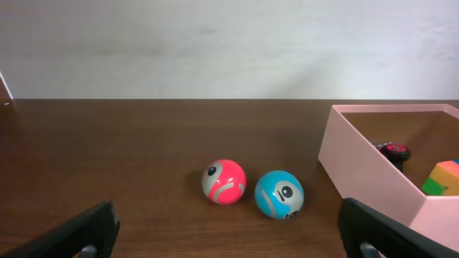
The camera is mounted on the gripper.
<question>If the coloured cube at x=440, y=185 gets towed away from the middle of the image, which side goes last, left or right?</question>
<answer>Left</answer>
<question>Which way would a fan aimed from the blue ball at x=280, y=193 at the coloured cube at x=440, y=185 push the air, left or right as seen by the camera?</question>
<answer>Right</answer>
